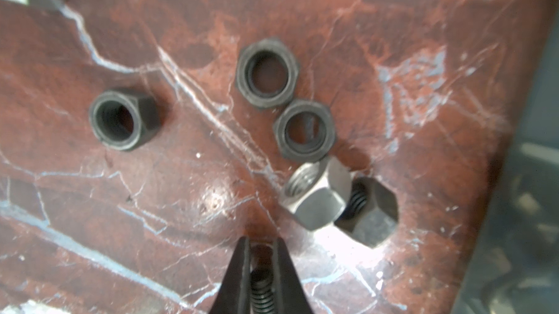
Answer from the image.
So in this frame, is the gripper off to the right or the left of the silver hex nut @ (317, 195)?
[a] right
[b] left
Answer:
[b]
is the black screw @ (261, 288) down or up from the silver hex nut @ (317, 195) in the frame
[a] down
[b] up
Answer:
[a]
